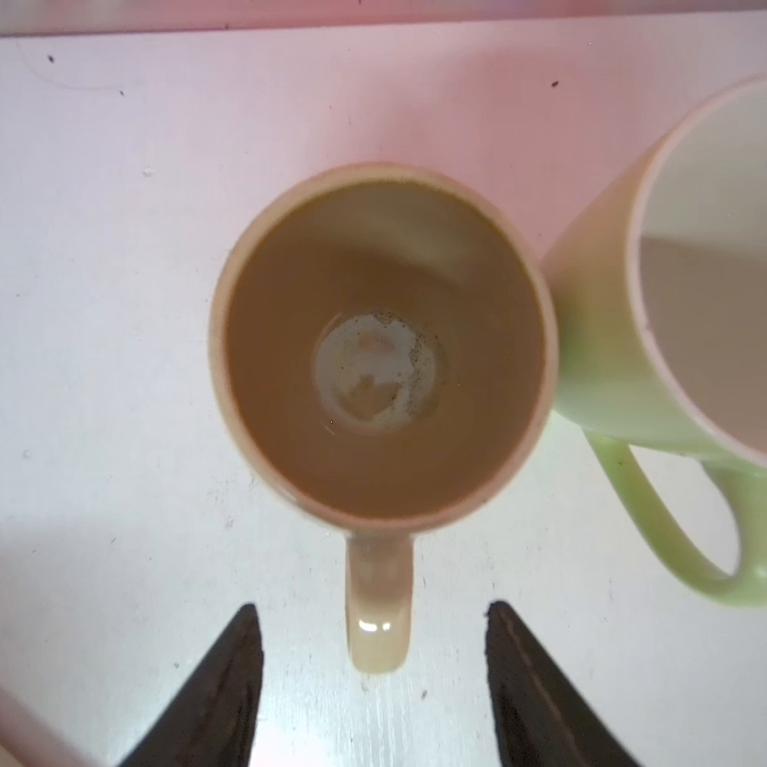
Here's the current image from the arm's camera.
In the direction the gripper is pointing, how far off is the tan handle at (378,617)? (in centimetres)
1.3
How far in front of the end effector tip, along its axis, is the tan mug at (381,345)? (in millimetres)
112
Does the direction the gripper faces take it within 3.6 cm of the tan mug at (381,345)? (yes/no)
Yes
